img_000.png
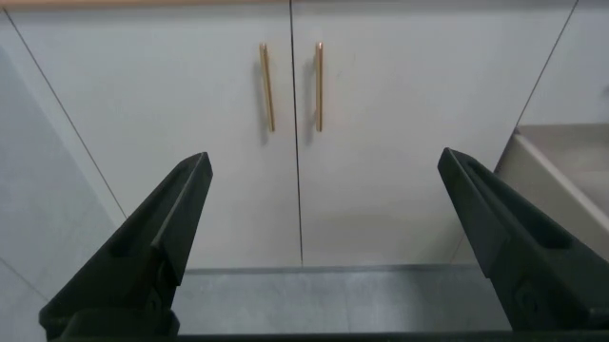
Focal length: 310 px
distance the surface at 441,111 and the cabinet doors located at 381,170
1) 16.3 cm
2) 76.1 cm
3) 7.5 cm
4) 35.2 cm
1
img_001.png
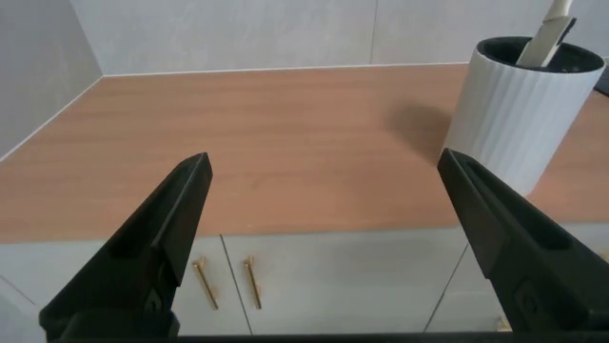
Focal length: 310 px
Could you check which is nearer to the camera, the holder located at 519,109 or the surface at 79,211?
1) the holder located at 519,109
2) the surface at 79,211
1
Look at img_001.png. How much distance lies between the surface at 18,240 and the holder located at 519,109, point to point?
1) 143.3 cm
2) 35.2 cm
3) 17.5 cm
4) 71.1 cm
4
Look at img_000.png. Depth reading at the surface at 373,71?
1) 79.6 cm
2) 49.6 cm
2
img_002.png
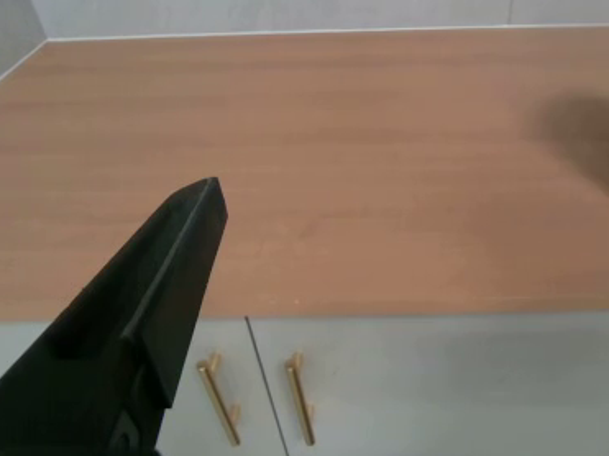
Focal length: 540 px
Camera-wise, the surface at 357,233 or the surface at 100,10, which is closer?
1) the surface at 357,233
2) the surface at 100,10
1
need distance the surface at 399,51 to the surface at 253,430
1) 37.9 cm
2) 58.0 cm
2
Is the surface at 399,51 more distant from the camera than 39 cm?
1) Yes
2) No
1
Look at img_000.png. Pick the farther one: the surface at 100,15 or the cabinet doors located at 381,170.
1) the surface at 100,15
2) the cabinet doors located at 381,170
2
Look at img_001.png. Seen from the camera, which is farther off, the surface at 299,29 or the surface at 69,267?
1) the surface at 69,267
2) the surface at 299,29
2
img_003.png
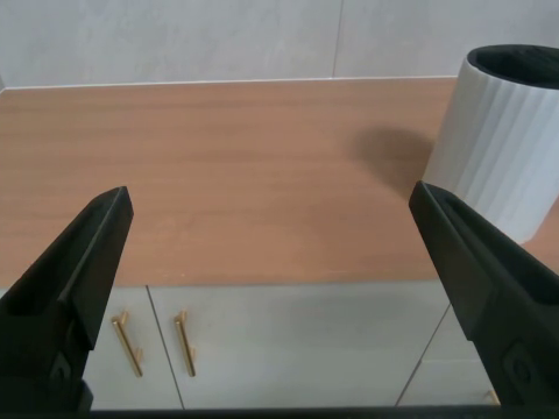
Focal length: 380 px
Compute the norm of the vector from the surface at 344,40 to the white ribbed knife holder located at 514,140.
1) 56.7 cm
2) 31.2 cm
1
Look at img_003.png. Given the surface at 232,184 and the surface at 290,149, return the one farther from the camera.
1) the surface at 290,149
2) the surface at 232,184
1
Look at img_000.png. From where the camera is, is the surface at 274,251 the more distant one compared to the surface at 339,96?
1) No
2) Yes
2
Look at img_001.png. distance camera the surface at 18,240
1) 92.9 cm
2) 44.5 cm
2
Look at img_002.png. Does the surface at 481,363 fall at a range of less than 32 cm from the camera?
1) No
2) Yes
1
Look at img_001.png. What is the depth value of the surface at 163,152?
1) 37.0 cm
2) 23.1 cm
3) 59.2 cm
3
